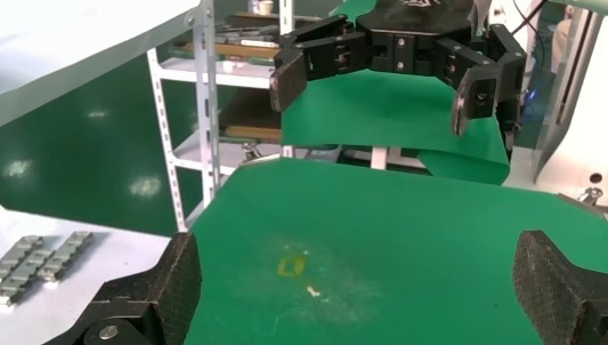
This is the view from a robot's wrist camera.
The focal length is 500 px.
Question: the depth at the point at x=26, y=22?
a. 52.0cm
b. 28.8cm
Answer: a

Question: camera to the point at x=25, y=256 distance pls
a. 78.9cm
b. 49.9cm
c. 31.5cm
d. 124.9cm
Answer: a

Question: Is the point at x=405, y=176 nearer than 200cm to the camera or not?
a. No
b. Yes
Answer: b

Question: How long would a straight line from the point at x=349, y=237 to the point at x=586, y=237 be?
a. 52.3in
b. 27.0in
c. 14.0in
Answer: c

